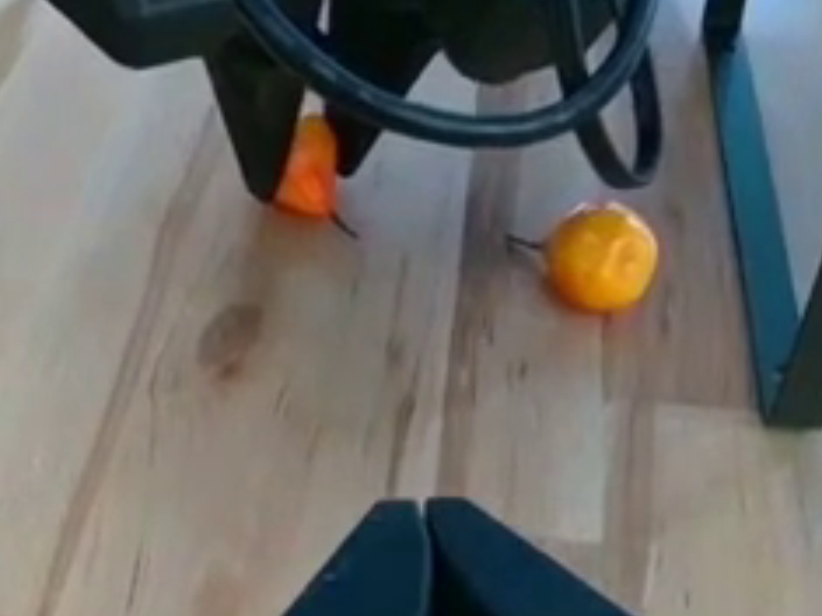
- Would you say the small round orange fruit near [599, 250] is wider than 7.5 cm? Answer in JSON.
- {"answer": false}
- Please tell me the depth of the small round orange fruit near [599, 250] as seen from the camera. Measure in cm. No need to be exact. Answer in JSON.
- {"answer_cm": 33}
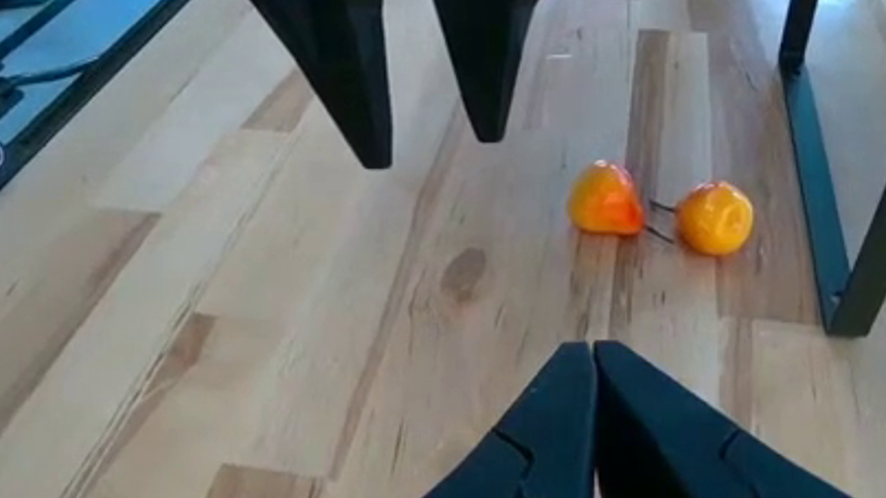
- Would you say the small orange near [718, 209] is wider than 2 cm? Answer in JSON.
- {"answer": true}
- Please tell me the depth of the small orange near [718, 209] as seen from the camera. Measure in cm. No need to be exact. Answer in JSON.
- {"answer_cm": 30}
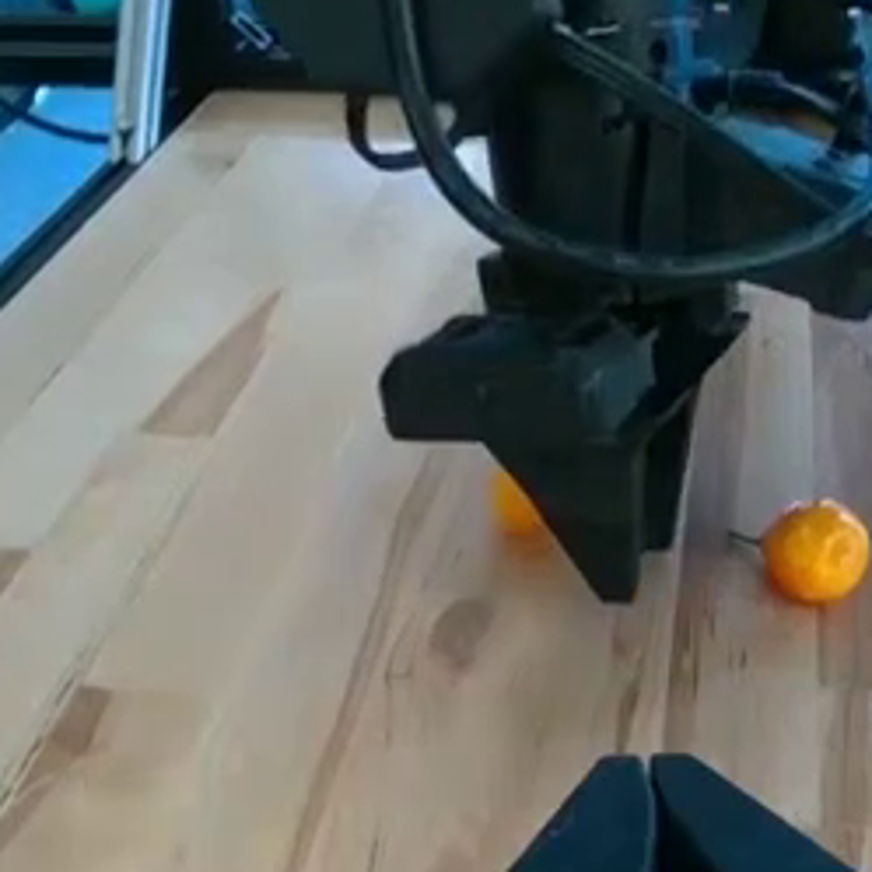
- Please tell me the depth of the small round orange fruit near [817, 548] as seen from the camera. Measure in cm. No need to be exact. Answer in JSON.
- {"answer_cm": 34}
